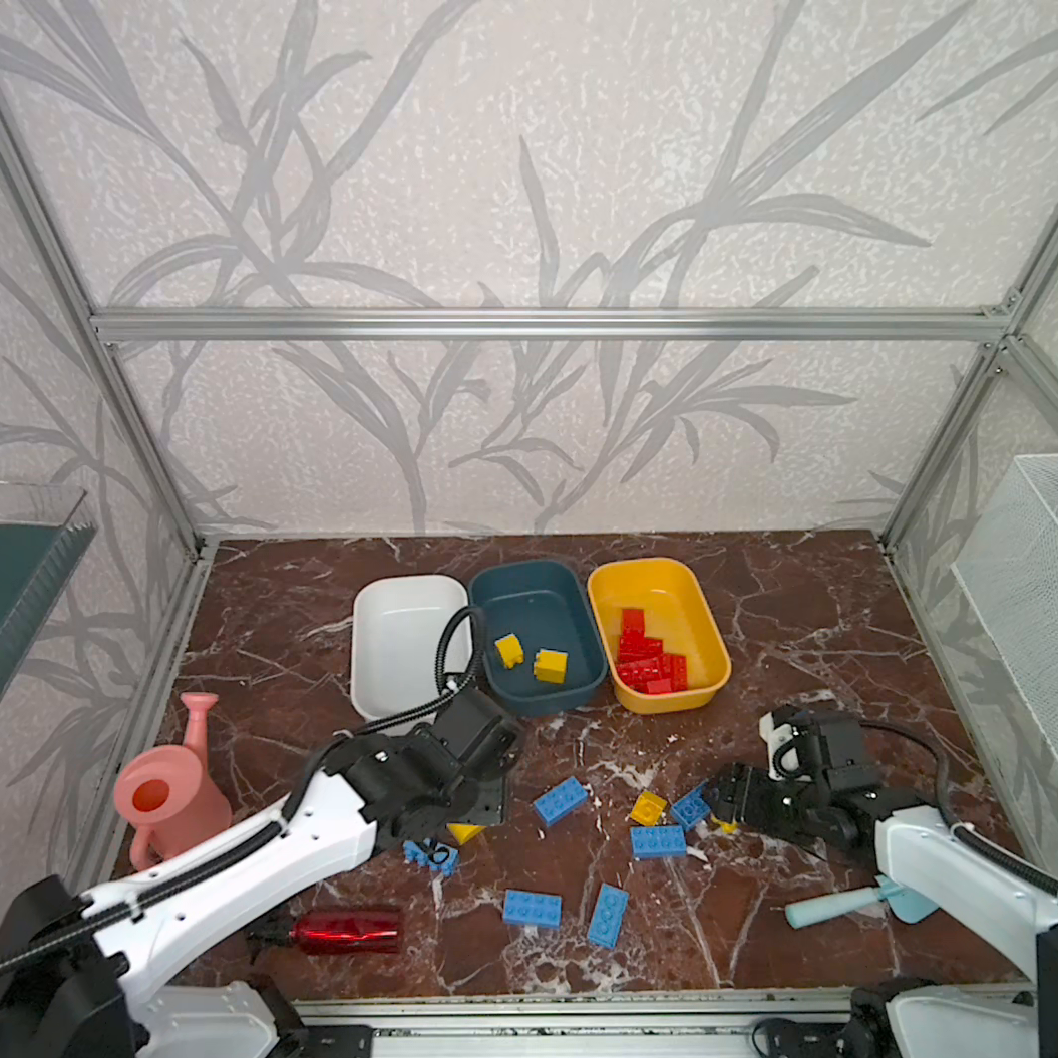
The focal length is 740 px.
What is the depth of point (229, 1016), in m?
0.588
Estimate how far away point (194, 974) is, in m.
0.812
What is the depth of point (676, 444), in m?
1.139
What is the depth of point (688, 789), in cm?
94.5
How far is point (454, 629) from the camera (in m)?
0.720
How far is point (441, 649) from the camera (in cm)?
72.4
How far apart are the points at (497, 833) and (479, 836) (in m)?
0.024
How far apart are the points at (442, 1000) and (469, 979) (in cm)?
4.1
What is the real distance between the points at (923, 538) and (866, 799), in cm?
70.8
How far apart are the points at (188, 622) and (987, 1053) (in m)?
1.085
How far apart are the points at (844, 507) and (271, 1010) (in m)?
1.097
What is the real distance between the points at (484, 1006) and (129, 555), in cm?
79.9
